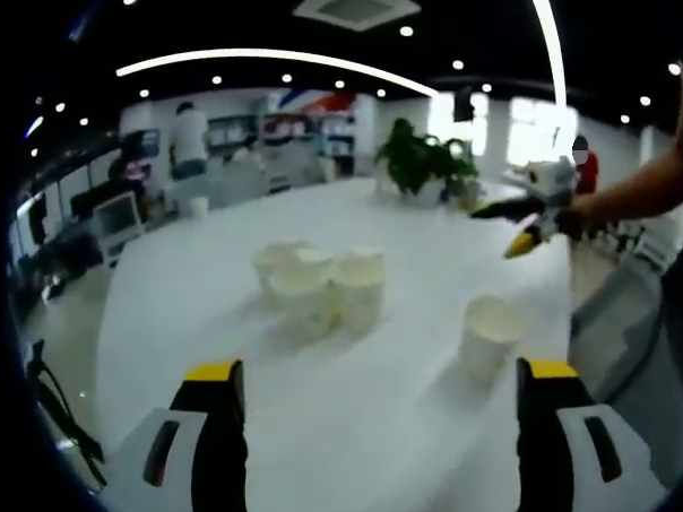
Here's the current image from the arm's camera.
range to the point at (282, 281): 28.1 cm.
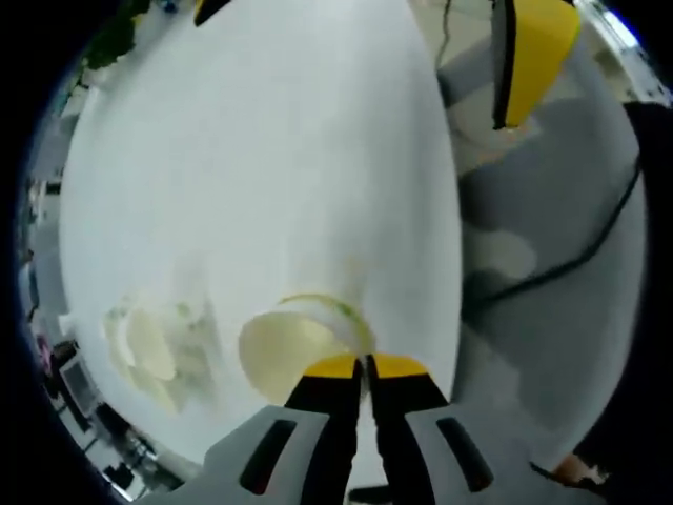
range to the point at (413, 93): 17.3 cm.
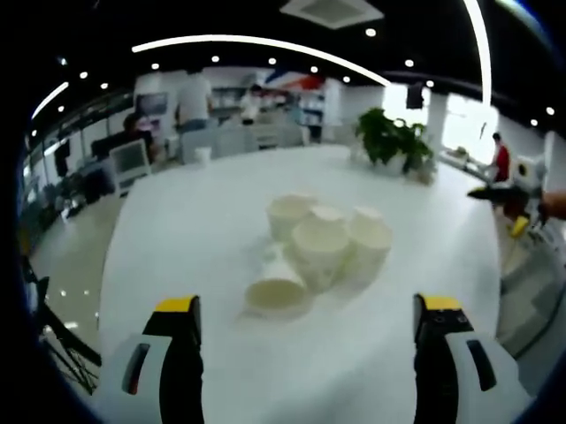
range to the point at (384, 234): 25.2 cm.
